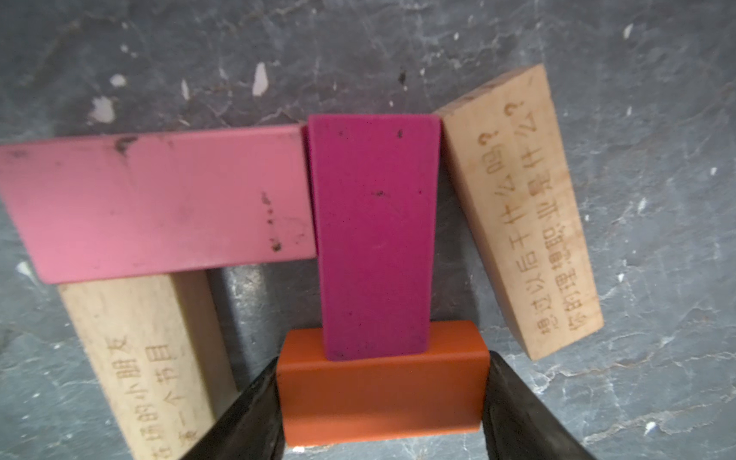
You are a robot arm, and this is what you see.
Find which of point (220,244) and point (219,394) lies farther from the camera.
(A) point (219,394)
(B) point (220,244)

A

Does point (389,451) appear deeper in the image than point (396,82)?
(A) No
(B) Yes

B

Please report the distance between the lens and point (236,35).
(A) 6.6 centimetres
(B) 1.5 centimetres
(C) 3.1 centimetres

A

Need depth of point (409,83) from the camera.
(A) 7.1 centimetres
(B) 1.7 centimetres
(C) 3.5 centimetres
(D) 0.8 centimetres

A

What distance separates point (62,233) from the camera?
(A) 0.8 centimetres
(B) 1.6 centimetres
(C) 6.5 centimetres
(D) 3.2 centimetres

C

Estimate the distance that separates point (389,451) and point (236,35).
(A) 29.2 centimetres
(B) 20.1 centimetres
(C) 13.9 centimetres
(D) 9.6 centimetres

C

